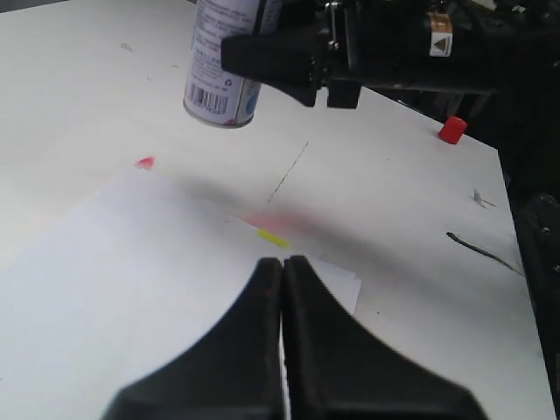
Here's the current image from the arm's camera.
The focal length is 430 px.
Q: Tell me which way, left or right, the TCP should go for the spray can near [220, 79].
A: left
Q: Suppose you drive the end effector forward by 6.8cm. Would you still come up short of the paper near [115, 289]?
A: yes
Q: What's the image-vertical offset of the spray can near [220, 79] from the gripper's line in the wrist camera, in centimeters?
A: up: 4.2cm
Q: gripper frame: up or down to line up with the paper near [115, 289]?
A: down
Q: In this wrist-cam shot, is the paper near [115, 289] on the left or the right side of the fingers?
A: left
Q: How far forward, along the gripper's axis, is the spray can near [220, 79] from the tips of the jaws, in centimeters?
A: 18.2cm
